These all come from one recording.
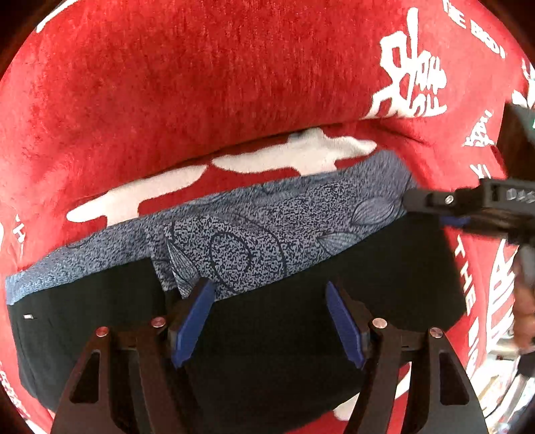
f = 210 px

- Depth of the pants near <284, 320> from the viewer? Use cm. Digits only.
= 11.8
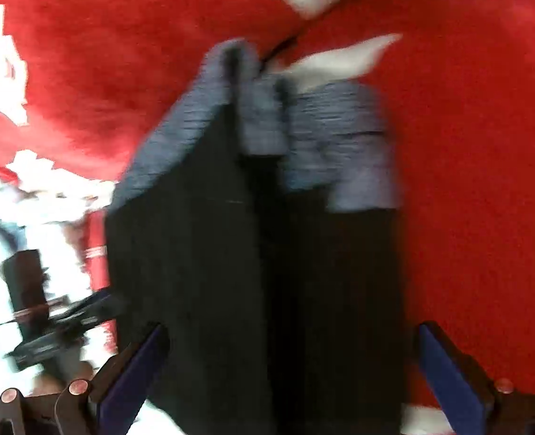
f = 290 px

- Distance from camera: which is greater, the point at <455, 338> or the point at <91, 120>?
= point at <91, 120>
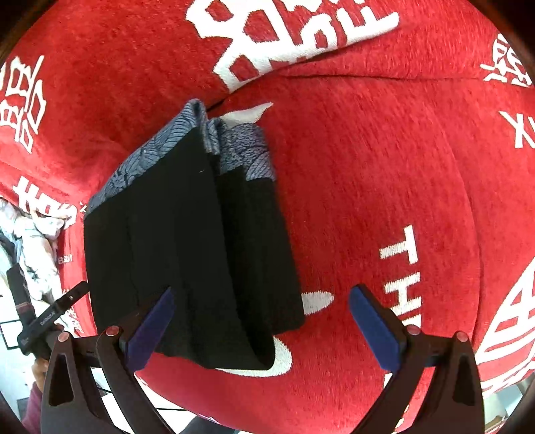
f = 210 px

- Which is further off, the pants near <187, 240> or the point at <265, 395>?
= point at <265, 395>
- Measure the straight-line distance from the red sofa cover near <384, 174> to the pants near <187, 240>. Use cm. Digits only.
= 16.5
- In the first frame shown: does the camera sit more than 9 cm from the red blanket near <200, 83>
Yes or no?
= yes
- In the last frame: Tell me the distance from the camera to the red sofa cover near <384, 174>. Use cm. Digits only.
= 14.8
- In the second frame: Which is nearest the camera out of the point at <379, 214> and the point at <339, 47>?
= point at <379, 214>
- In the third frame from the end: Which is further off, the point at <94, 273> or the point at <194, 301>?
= point at <94, 273>
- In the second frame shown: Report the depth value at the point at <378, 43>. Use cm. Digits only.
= 13.0
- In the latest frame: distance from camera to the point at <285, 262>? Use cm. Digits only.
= 14.8
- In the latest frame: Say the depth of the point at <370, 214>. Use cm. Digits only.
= 15.1
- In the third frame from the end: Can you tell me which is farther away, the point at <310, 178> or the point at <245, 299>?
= point at <310, 178>
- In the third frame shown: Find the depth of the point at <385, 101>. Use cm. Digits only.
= 15.0
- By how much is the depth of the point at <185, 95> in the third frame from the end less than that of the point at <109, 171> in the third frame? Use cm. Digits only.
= 15.3
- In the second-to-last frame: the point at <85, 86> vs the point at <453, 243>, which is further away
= point at <85, 86>
